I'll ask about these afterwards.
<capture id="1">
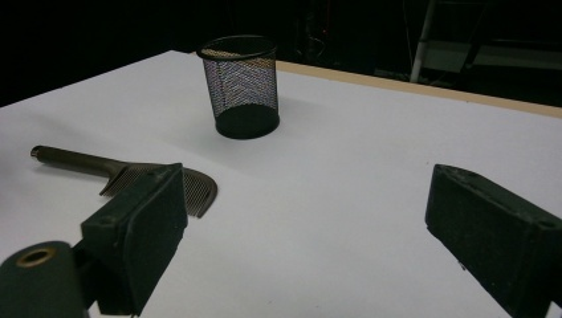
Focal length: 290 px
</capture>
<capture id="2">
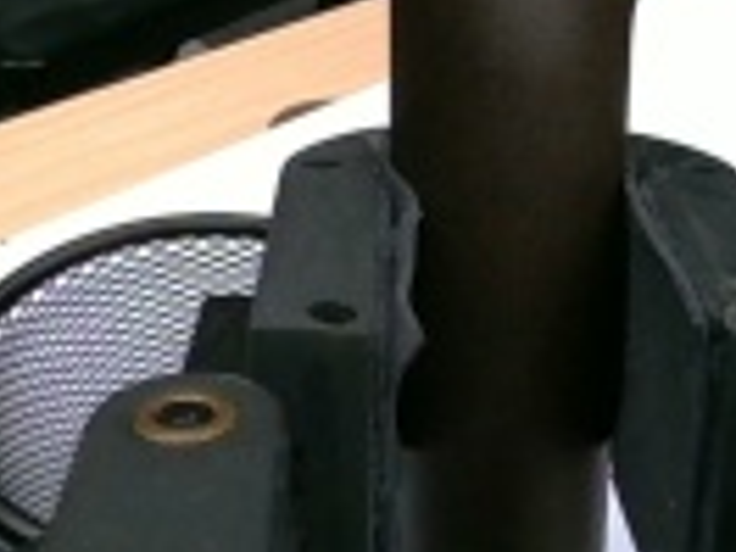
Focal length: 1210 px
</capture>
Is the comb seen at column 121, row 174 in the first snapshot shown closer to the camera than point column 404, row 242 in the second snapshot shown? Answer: No.
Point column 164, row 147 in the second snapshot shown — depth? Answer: 47.8 centimetres.
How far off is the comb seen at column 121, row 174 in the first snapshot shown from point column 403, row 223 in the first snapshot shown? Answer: 26.6 centimetres.
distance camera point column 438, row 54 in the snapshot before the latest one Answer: 148.7 centimetres.
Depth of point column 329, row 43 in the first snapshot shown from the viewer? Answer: 202.1 centimetres.
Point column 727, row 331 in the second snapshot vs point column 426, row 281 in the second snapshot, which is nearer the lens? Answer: Point column 727, row 331 in the second snapshot.
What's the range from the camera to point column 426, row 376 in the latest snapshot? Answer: 10.1 centimetres.
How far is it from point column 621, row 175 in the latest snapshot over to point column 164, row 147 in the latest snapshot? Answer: 39.5 centimetres.
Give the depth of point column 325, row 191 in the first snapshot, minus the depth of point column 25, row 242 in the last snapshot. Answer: -13.0 centimetres.
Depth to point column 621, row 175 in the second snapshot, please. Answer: 9.8 centimetres.
